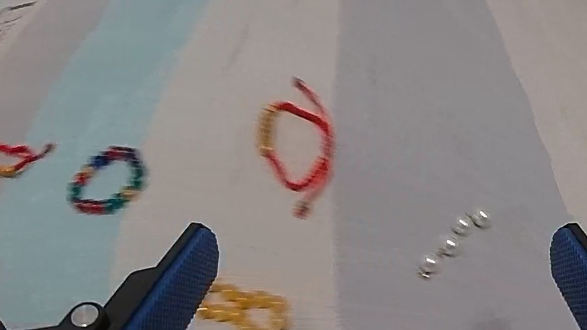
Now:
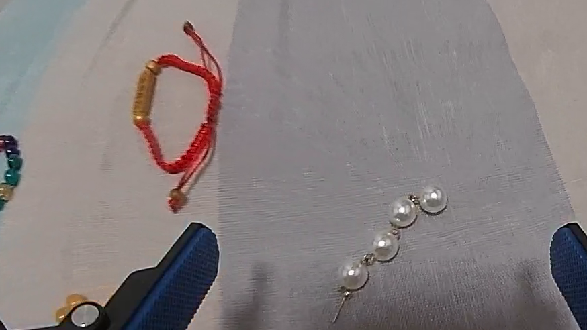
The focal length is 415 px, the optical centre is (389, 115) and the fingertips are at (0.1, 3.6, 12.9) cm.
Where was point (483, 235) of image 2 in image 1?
[518, 246]
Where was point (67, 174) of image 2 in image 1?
[197, 185]
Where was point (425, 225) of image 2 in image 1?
[477, 235]
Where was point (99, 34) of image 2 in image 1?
[212, 74]
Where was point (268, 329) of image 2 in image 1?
[369, 302]
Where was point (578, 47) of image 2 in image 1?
[585, 118]
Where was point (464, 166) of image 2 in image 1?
[503, 197]
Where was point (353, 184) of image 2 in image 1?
[427, 205]
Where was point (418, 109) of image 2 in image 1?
[471, 156]
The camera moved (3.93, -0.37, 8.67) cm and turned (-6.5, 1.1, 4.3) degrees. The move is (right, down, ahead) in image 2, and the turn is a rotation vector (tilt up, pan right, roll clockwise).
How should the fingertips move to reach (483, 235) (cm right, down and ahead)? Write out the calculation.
Match in image 1: (518, 246)
Lens distortion: too large to triangulate
Depth: about 16.2 cm
Right of the camera: about 3.9 cm
Down from the camera: about 4.9 cm
From the fingertips = (right, down, depth) - fingertips = (3.9, 4.9, 16.2) - (0.1, 3.6, 12.9) = (3.8, 1.3, 3.3) cm
Would closing now pinch that exact spot? no
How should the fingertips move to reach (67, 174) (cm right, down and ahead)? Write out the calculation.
Match in image 1: (197, 185)
Lens distortion: too large to triangulate
Depth: about 17.2 cm
Right of the camera: about -17.4 cm
Down from the camera: about 3.2 cm
From the fingertips = (right, down, depth) - fingertips = (-17.4, 3.2, 17.2) - (0.1, 3.6, 12.9) = (-17.5, -0.4, 4.3) cm
Would closing now pinch that exact spot? no
